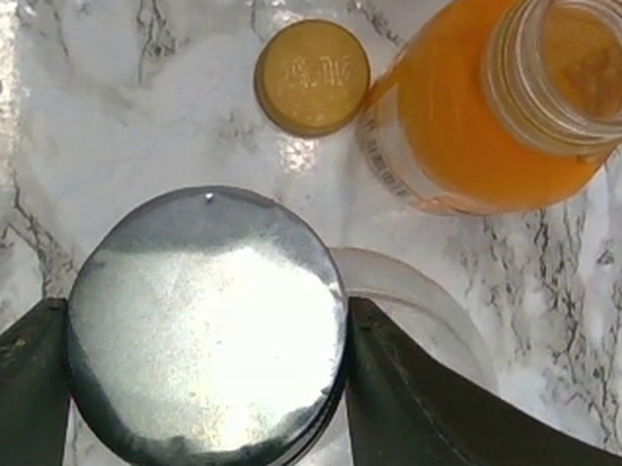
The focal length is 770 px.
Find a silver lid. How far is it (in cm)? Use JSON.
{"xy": [207, 309], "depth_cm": 13.3}
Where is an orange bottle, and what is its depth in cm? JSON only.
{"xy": [519, 86], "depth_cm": 16.8}
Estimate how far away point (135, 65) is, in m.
0.273
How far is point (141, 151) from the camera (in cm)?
27.2
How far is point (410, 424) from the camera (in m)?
0.089
